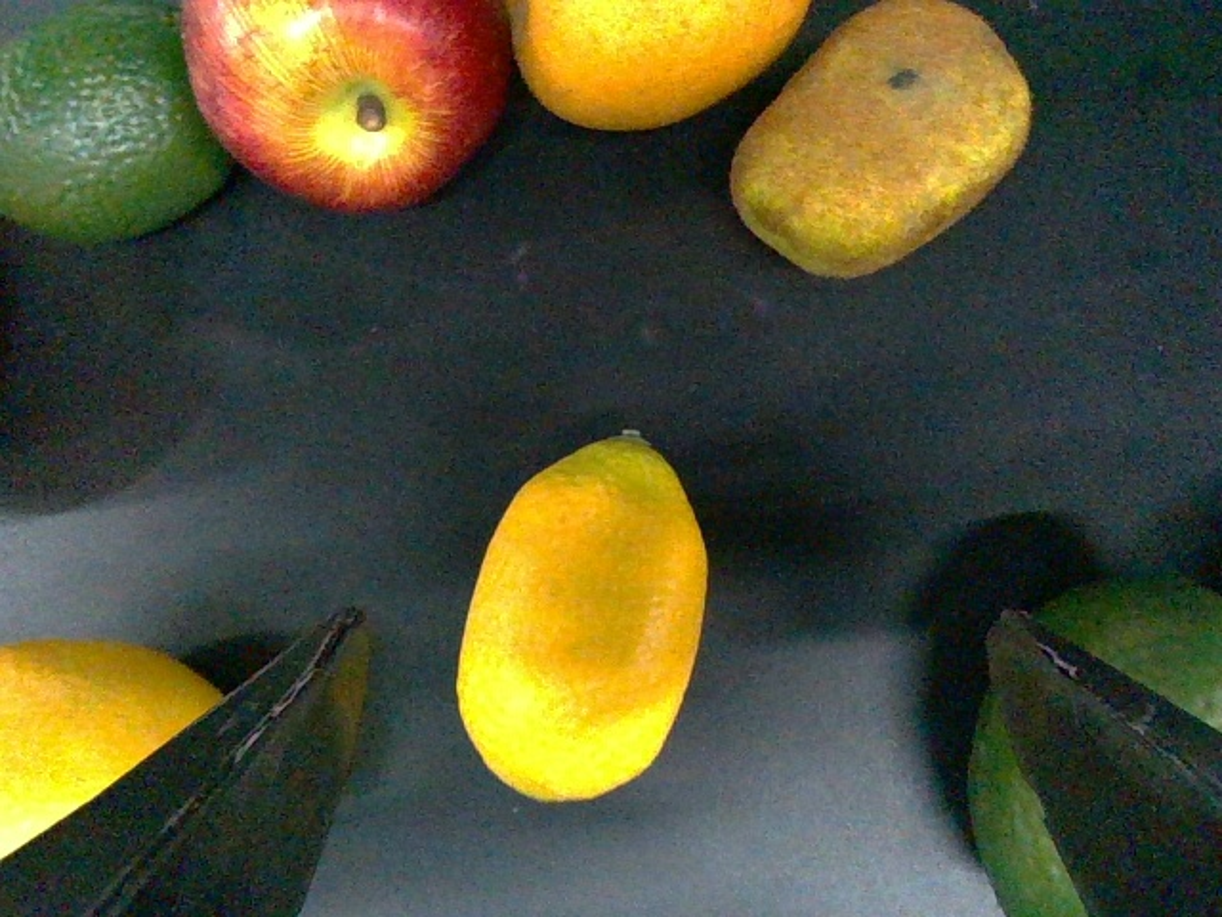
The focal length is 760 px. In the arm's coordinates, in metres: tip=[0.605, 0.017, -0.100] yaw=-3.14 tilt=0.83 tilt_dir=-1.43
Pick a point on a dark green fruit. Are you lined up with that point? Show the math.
Dark green fruit: at (107, 115)
Spot straight below the gripper: (690, 661)
Gap right in the image ≈ -0.151 m
Gap up in the image ≈ 0.136 m
Image right, in the arm's axes = (cos(yaw), sin(yaw)) = (cos(-3.14), sin(-3.14)) = (-1.000, -0.002)
Image up, in the arm's axes = (-sin(yaw), cos(yaw)) = (0.002, -1.000)
Move = gap right × image right + gap up × image up = -0.151 × (-1.000, -0.002) + 0.136 × (0.002, -1.000) = (0.151, -0.136) m
New position = tip + move = (0.605, 0.017) + (0.151, -0.136) = (0.756, -0.119) m
Length of the move = √(0.151² + (-0.136)²) = 0.203 m
Lined up (within 0.02 m)? 0.203 ≥ 0.02, so no
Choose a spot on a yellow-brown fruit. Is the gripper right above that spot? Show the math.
Yellow-brown fruit: at (877, 132)
Spot straight below the gripper: (690, 661)
Gap right in the image ≈ 0.045 m
Gap up in the image ≈ 0.118 m
Image right, in the arm's axes = (cos(yaw), sin(yaw)) = (cos(-3.14), sin(-3.14)) = (-1.000, -0.002)
Image up, in the arm's axes = (-sin(yaw), cos(yaw)) = (0.002, -1.000)
Move = gap right × image right + gap up × image up = 0.045 × (-1.000, -0.002) + 0.118 × (0.002, -1.000) = (-0.045, -0.118) m
New position = tip + move = (0.605, 0.017) + (-0.045, -0.118) = (0.560, -0.101) m
Length of the move = √((-0.045)² + (-0.118)²) = 0.126 m
Lined up (within 0.02 m)? 0.126 ≥ 0.02, so no
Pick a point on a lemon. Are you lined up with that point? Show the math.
Lemon: at (585, 614)
Spot straight below the gripper: (690, 661)
Gap right in the image ≈ -0.021 m
Gap up in the image ≈ 0.008 m
Image right, in the arm's axes = (cos(yaw), sin(yaw)) = (cos(-3.14), sin(-3.14)) = (-1.000, -0.002)
Image up, in the arm's axes = (-sin(yaw), cos(yaw)) = (0.002, -1.000)
Move = gap right × image right + gap up × image up = -0.021 × (-1.000, -0.002) + 0.008 × (0.002, -1.000) = (0.021, -0.008) m
New position = tip + move = (0.605, 0.017) + (0.021, -0.008) = (0.626, 0.009) m
Length of the move = √(0.021² + (-0.008)²) = 0.022 m
Lined up (within 0.02 m)? 0.022 ≥ 0.02, so no
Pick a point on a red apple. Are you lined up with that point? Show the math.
Red apple: at (348, 96)
Spot straight below the gripper: (690, 661)
Gap right in the image ≈ -0.077 m
Gap up in the image ≈ 0.126 m
Image right, in the arm's axes = (cos(yaw), sin(yaw)) = (cos(-3.14), sin(-3.14)) = (-1.000, -0.002)
Image up, in the arm's axes = (-sin(yaw), cos(yaw)) = (0.002, -1.000)
Move = gap right × image right + gap up × image up = -0.077 × (-1.000, -0.002) + 0.126 × (0.002, -1.000) = (0.077, -0.126) m
New position = tip + move = (0.605, 0.017) + (0.077, -0.126) = (0.682, -0.109) m
Length of the move = √(0.077² + (-0.126)²) = 0.148 m
Lined up (within 0.02 m)? 0.148 ≥ 0.02, so no
